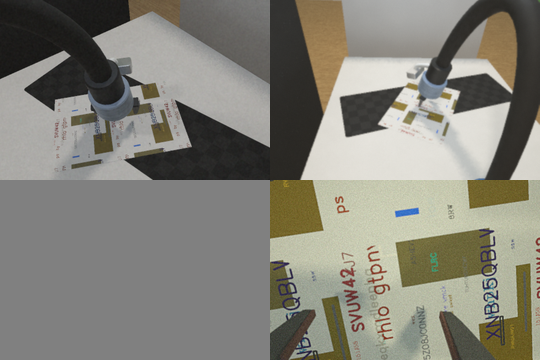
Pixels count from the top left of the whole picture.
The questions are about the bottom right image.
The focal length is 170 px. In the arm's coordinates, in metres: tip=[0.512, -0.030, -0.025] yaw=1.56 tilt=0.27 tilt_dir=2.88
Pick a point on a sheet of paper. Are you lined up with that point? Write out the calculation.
Sheet of paper: pixel (398, 255)
Going straight down, the gripper lands at: (378, 300)
Gap right in the image ≈ 0.013 m
Gap up in the image ≈ 0.030 m
Image right, in the arm's axes = (cos(yaw), sin(yaw)) = (cos(1.56), sin(1.56)) = (0.011, 1.000)
Image up, in the arm's axes = (-sin(yaw), cos(yaw)) = (-1.000, 0.011)
Move = gap right × image right + gap up × image up = 0.013 × (0.011, 1.000) + 0.030 × (-1.000, 0.011) = (-0.030, 0.013) m
New position = tip + move = (0.512, -0.030) + (-0.030, 0.013) = (0.482, -0.017) m
Distance to move = √((-0.030)² + 0.013²) = 0.033 m
Lined up (within 0.02 m)? 0.033 ≥ 0.02, so no
